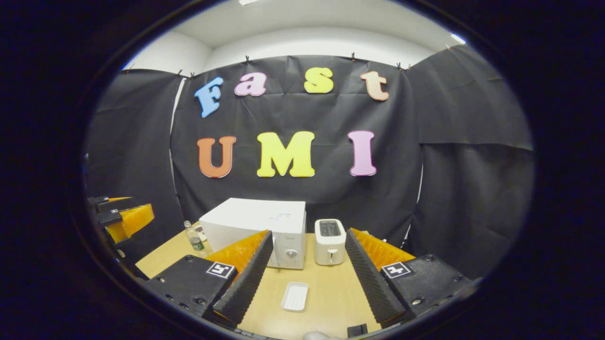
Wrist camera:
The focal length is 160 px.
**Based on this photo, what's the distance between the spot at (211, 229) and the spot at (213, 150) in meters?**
0.660 meters

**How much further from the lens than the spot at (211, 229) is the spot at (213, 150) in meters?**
0.419 meters

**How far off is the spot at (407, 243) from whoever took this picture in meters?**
0.881 meters

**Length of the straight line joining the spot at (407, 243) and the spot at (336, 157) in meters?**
0.978 meters

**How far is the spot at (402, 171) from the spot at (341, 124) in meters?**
0.534 meters

